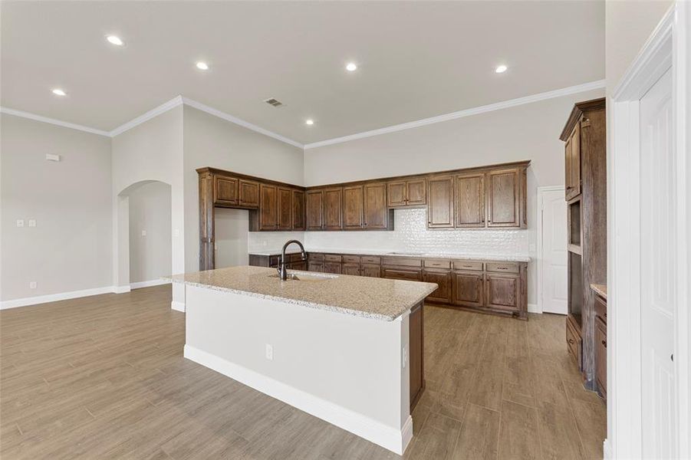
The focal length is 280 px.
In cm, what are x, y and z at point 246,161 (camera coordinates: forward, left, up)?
(554, 196, 136)

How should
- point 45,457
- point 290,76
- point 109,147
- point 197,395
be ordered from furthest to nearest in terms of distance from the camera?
point 109,147, point 290,76, point 197,395, point 45,457

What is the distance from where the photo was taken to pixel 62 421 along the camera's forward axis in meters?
1.99

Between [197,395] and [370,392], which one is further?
[197,395]

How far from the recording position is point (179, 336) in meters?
3.51

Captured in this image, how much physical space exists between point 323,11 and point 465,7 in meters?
1.33

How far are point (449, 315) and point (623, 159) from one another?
3295 millimetres

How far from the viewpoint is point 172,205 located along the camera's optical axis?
4598mm

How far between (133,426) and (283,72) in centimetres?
395

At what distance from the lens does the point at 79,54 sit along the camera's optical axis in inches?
130

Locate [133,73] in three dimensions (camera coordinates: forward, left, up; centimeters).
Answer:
(371, 280, 208)

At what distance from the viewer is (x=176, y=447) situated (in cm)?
174

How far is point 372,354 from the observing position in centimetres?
178

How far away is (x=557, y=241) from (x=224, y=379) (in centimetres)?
484

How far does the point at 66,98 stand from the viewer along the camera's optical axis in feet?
14.4

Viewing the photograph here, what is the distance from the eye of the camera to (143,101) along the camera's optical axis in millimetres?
4523

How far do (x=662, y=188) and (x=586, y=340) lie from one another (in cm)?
167

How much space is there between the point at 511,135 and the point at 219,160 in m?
5.05

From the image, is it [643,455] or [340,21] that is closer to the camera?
[643,455]

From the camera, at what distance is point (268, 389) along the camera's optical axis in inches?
89.7

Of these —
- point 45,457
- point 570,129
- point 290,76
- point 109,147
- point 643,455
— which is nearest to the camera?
point 643,455

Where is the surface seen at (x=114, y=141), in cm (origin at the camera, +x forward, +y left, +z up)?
(588, 485, 186)

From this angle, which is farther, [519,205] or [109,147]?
[109,147]
